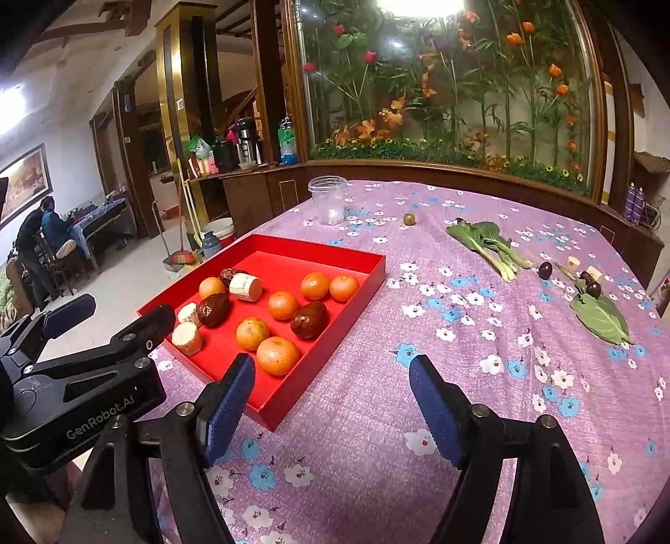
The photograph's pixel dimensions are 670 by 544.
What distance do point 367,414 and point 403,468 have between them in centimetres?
5.3

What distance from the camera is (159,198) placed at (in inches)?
137.06

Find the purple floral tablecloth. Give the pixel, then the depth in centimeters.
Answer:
[460,376], 19.5 centimeters

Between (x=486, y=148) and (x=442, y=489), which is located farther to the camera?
(x=486, y=148)

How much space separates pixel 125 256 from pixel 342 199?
344.7cm

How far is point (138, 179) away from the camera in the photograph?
100.67 inches

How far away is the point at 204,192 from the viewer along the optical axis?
74.12 inches

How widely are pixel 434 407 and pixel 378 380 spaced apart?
129 mm

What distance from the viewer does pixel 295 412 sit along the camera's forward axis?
186mm

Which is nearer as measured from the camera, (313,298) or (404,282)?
(313,298)

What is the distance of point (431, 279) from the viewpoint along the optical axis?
0.317 meters

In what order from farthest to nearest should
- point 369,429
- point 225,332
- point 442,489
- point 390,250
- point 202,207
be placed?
point 202,207 → point 390,250 → point 225,332 → point 369,429 → point 442,489

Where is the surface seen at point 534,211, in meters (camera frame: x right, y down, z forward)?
(0.553, -0.211, 0.514)

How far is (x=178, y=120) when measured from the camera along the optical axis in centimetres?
150.0

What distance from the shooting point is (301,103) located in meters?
1.246

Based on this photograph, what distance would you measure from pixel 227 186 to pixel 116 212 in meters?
2.385

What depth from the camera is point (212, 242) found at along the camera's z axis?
1.652 m

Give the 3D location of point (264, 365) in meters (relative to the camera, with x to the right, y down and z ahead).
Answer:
(-0.055, 0.063, 0.201)
